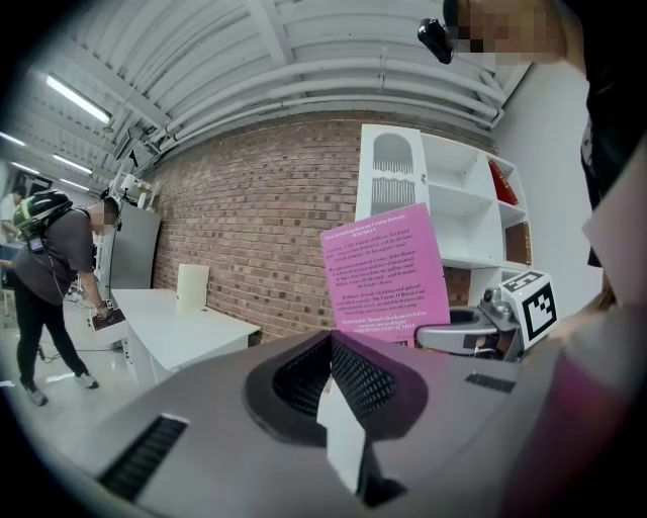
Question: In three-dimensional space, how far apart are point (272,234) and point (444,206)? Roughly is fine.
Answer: 1.05 m

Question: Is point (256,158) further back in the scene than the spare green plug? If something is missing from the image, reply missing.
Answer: missing

